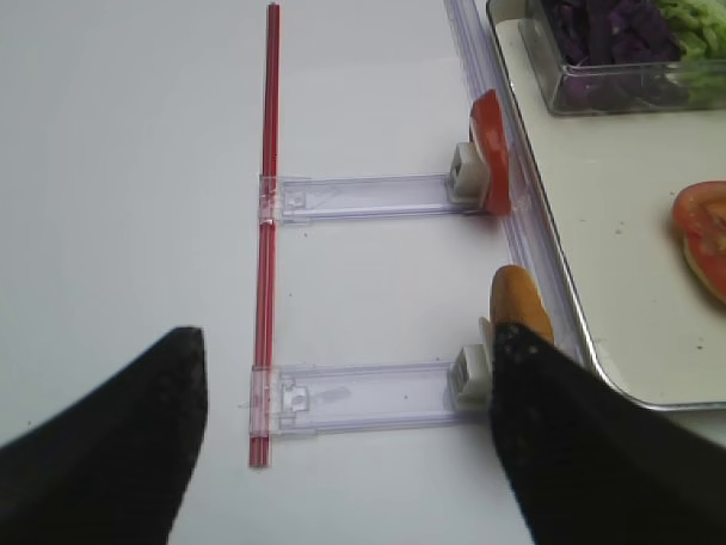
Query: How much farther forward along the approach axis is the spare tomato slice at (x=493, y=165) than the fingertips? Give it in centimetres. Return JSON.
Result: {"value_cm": 24.5}
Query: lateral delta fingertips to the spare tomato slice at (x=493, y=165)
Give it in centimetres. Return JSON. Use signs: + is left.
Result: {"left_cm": -9.2}
